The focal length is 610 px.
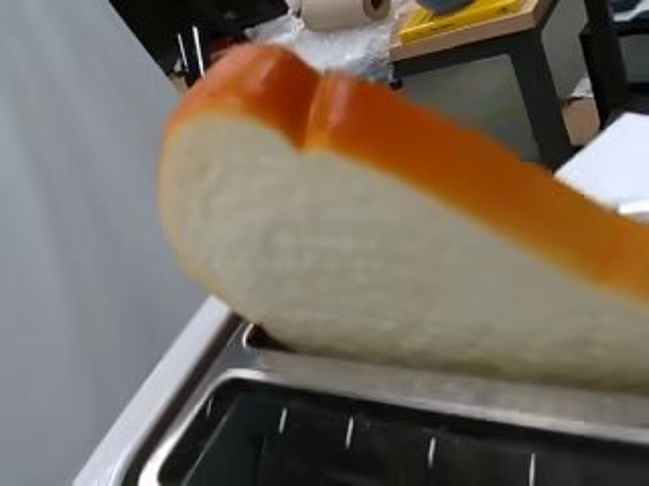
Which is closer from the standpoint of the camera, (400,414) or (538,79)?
(400,414)

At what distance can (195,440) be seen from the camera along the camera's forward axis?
0.590ft

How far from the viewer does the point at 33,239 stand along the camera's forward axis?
89.4 centimetres

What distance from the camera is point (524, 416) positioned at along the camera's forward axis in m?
0.130

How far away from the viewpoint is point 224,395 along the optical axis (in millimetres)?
185

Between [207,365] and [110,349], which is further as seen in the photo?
[110,349]

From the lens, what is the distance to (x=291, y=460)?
195mm

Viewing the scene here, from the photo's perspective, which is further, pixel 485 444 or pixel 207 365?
pixel 207 365

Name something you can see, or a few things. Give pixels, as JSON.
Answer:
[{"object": "bread", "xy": [404, 294]}]

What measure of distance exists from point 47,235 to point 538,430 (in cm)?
90.3

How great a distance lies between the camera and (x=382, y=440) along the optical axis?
6.41 inches

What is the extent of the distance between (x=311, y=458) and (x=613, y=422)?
9.6cm

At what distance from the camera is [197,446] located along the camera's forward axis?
0.590 feet

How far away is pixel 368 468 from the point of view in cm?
17.5

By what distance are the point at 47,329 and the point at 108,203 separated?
0.210 meters

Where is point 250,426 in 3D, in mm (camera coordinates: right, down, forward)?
(-24, 56, 190)

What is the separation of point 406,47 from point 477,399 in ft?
3.278

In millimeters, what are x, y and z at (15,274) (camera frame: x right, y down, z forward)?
(-441, 44, 878)
